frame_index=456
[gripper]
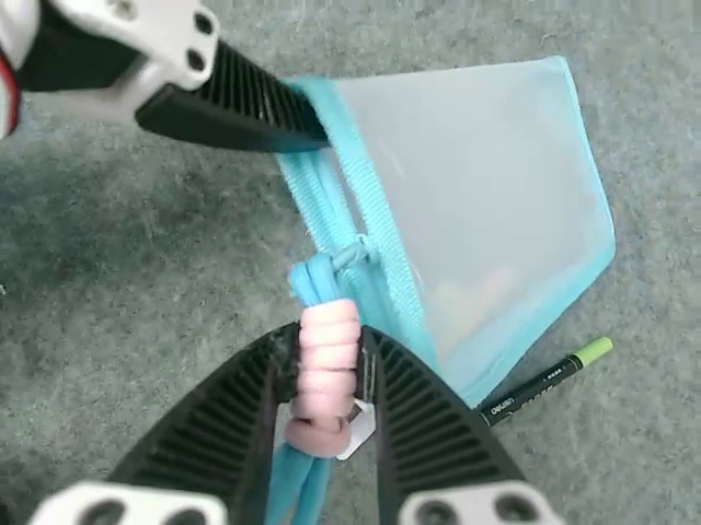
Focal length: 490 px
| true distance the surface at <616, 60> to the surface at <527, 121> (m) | 0.102 |
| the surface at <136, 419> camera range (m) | 0.242 |
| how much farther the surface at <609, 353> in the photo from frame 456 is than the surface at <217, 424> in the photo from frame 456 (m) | 0.216 |
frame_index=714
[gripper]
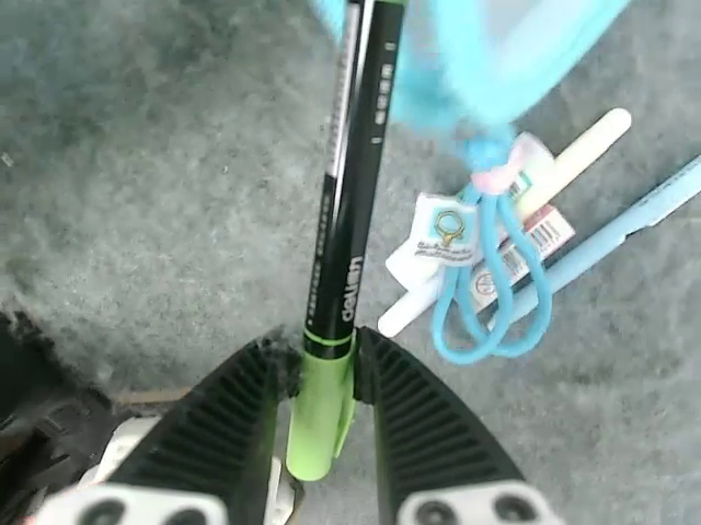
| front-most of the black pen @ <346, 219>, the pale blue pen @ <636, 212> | black pen |
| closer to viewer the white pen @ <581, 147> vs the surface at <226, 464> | surface at <226, 464> |
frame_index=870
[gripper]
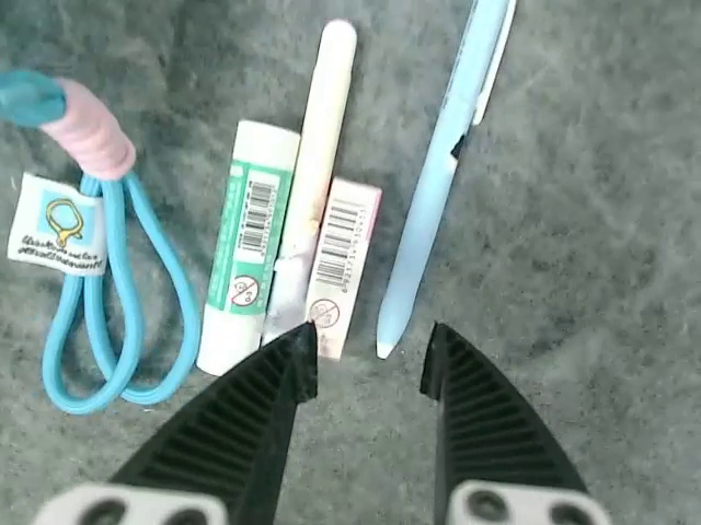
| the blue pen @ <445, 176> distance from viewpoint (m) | 0.163 |
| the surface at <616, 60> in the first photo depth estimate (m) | 0.329 |
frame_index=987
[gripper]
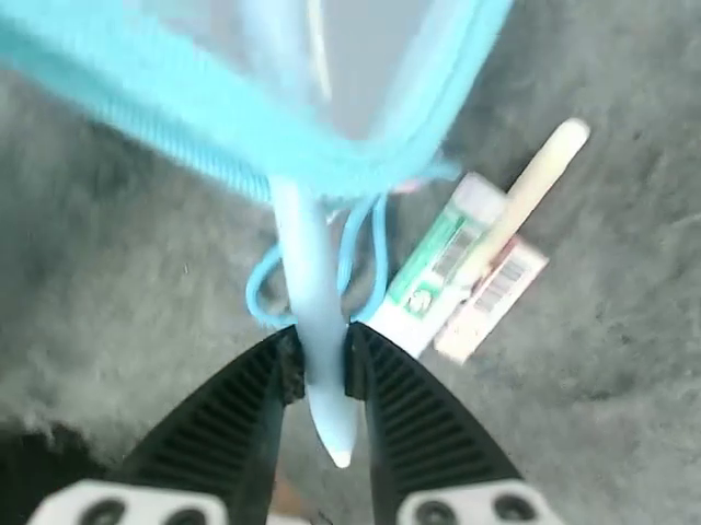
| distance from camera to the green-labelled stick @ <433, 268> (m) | 0.198 |
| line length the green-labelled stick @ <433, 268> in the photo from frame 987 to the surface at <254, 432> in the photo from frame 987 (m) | 0.120 |
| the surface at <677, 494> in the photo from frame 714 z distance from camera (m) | 0.291 |
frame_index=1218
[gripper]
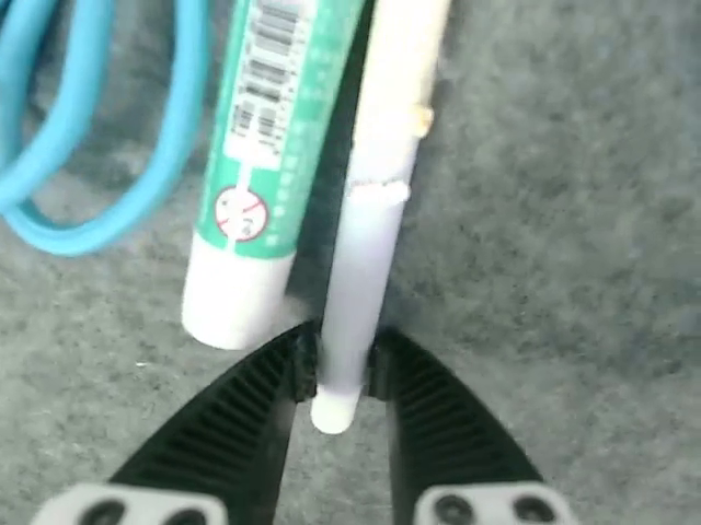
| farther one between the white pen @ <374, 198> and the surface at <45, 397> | surface at <45, 397> |
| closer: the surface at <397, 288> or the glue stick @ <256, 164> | glue stick @ <256, 164> |
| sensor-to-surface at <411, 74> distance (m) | 0.083 |
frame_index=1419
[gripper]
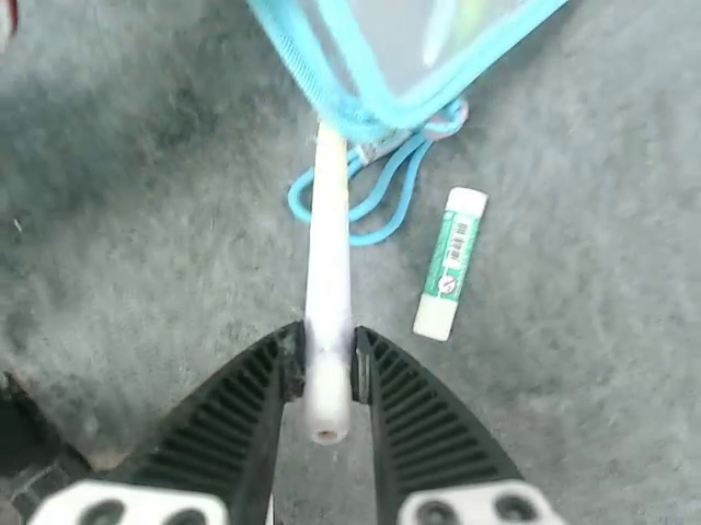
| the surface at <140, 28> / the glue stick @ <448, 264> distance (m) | 0.195 |
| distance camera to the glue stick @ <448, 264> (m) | 0.265 |
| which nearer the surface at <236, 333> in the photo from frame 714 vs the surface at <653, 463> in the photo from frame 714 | surface at <236, 333> in the photo from frame 714 |
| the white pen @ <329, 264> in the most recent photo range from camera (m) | 0.154 |
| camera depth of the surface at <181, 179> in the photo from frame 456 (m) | 0.255 |
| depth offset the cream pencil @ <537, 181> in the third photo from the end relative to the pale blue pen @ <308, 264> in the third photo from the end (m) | 0.073 |
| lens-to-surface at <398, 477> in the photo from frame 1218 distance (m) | 0.090 |
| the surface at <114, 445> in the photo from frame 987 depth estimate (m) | 0.263 |
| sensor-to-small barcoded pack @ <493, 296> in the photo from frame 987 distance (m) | 0.206 |
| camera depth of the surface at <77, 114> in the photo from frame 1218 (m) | 0.081 |
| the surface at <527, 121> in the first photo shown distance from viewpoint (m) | 0.284 |
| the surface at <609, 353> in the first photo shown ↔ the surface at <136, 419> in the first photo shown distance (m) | 0.274 |
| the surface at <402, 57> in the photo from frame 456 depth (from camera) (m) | 0.289 |
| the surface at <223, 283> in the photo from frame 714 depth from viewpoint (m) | 0.232 |
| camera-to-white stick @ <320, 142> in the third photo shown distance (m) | 0.157 |
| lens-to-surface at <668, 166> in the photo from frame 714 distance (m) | 0.224 |
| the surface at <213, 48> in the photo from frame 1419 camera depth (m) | 0.250 |
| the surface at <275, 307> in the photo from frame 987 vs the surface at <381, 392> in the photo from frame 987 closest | surface at <381, 392> in the photo from frame 987 |
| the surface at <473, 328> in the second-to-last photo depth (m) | 0.118 |
